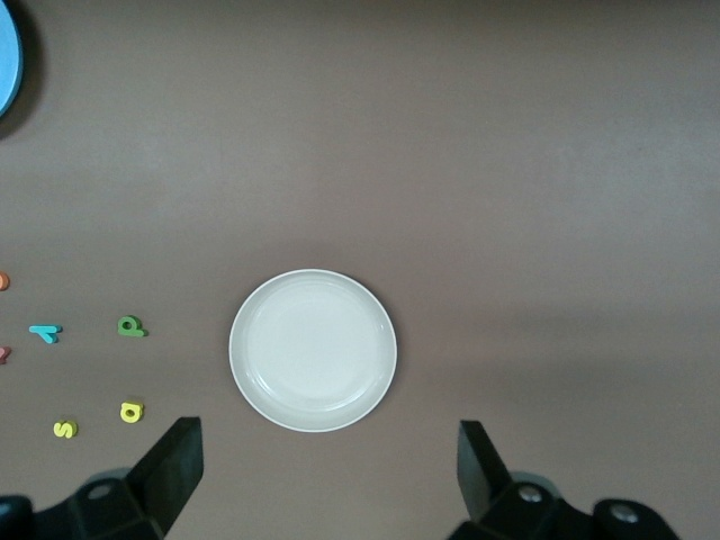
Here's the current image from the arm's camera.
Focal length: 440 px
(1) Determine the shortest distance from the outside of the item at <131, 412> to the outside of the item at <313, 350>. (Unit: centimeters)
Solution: 13.5 centimeters
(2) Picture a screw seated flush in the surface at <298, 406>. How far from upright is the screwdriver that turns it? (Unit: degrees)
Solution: 16°
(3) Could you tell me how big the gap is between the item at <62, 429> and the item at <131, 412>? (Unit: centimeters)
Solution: 6.2 centimeters
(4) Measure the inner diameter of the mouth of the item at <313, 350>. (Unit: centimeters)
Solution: 18.7 centimeters
